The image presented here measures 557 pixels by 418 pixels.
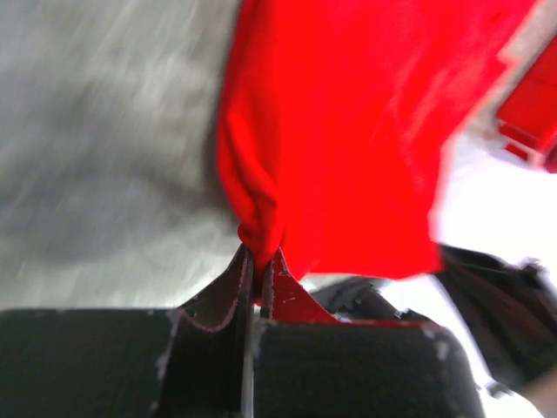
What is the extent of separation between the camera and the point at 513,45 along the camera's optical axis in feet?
1.13

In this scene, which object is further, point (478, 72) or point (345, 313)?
point (345, 313)

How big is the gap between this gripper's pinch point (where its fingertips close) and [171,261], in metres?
0.05

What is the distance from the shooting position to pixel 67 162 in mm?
106

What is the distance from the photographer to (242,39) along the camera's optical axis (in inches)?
4.92

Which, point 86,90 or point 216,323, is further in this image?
point 86,90

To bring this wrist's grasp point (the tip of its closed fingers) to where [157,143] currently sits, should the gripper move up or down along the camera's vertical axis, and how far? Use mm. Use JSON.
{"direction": "up", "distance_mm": 42}

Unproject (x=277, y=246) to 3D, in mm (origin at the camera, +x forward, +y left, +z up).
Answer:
(149, 0, -15)

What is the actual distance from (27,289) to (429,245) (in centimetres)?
26.7

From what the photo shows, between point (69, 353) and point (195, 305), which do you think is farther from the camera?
point (195, 305)

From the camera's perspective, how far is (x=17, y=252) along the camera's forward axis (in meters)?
0.11

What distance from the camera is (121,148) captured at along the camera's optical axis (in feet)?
0.38

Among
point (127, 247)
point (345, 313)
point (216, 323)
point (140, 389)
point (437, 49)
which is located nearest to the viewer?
point (140, 389)

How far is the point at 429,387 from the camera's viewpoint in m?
0.03

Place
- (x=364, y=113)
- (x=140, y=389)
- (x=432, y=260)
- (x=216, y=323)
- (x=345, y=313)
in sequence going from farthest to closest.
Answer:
(x=345, y=313)
(x=432, y=260)
(x=364, y=113)
(x=216, y=323)
(x=140, y=389)

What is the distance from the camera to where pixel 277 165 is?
16.3 cm

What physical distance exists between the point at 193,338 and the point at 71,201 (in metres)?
0.10

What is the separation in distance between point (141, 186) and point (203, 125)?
0.03m

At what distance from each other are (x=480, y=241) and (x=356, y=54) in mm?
698

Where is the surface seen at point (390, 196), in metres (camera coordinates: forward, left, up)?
(0.251, -0.083, 0.011)

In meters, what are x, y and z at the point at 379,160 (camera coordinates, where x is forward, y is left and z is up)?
(0.234, -0.071, 0.035)

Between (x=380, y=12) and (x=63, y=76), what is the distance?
145 millimetres

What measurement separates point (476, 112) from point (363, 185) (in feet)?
0.85

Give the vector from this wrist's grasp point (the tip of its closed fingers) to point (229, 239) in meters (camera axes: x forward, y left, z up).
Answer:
(0.048, 0.022, 0.001)

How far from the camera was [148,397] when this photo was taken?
3.0 cm

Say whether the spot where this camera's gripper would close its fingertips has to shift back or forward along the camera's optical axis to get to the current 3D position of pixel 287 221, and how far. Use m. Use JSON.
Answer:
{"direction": "forward", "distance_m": 0.028}

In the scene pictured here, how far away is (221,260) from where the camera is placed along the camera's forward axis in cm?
20.5
